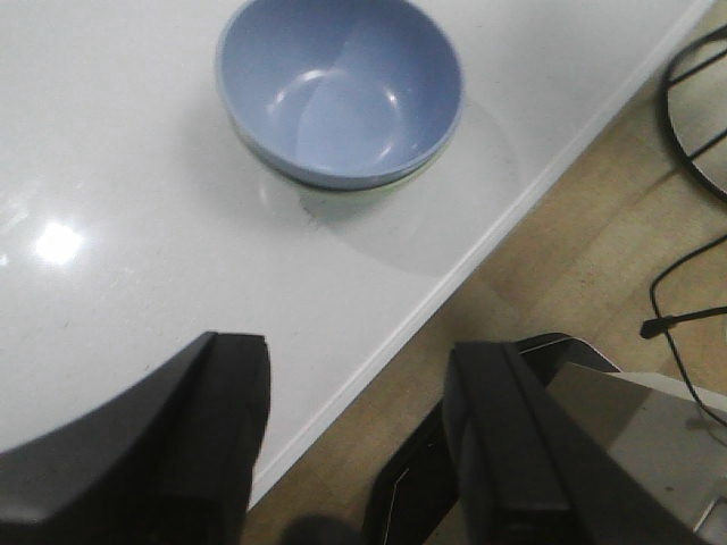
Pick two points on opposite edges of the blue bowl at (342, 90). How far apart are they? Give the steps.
Real size ≈ 12.8 cm
Edges: (222, 94), (461, 94)
Size in the image = 461 - 222 = 239 px
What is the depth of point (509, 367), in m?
0.103
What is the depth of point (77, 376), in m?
0.317
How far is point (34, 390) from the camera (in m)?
0.315
